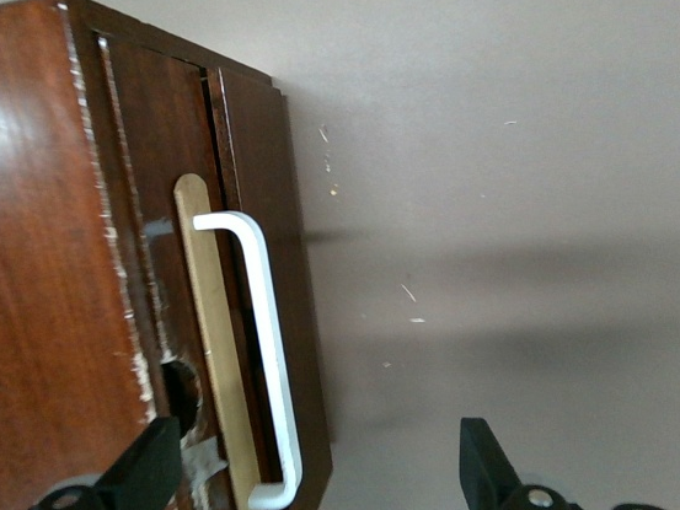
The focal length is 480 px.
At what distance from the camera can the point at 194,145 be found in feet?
0.80

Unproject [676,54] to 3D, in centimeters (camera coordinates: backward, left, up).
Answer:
(-30.5, -22.2, 13.2)

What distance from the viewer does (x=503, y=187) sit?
0.35m

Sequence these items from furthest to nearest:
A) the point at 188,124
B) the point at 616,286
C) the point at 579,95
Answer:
the point at 616,286, the point at 579,95, the point at 188,124

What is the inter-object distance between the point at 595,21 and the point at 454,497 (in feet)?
1.27

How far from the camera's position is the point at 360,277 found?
1.274 ft

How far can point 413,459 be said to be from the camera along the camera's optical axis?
16.25 inches

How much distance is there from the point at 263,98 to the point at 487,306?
227mm

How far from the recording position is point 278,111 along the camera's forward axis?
1.160 ft

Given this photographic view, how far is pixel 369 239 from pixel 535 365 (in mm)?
165

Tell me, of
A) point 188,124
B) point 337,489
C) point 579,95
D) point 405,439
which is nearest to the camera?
point 188,124

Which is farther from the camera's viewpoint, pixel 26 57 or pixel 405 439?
pixel 405 439

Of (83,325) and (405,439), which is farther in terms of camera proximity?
(405,439)

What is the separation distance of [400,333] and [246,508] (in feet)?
0.60

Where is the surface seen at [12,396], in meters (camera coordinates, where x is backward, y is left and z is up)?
(-0.217, 0.148, -0.064)

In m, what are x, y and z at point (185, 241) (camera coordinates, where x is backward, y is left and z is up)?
(-0.224, 0.072, 0.006)

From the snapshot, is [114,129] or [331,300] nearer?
[114,129]

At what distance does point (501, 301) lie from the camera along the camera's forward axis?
0.37m

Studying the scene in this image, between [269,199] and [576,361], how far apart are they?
26.2 cm

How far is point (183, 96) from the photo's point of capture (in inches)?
9.27

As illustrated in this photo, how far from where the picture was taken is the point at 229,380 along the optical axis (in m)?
0.24

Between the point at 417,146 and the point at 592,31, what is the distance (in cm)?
13.9

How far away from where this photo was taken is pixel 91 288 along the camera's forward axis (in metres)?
0.20
